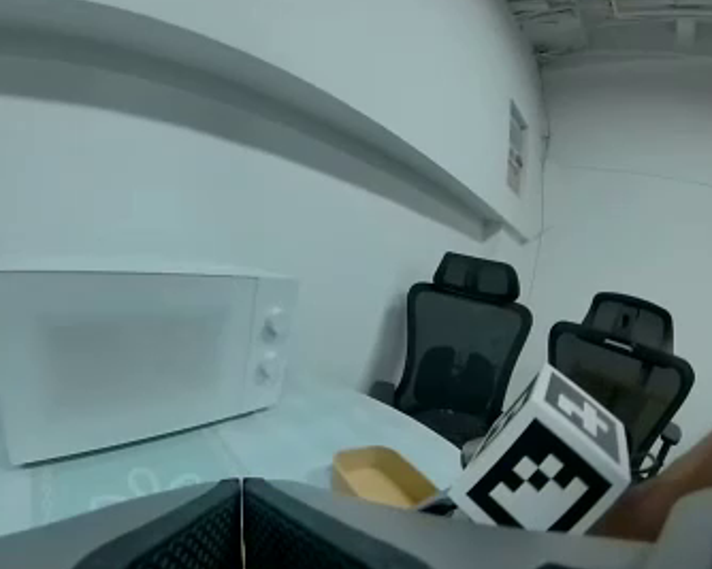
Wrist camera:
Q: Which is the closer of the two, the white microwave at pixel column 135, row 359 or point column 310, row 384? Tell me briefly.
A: The white microwave at pixel column 135, row 359 is in front.
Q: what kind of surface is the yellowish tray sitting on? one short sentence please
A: it's sitting on a white tabletop.
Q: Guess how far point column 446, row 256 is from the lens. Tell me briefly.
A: Close to 1412 millimetres.
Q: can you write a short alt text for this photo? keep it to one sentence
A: a wrist camera view of a white microwave and a small tan tray on a table, with a patterned marker cube and black office chairs nearby.
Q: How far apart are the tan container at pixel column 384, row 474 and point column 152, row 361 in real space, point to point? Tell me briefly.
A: Looks like 376 millimetres.
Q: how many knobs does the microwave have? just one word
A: two
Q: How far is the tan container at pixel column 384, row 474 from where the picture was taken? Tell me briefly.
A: That's 452 millimetres.
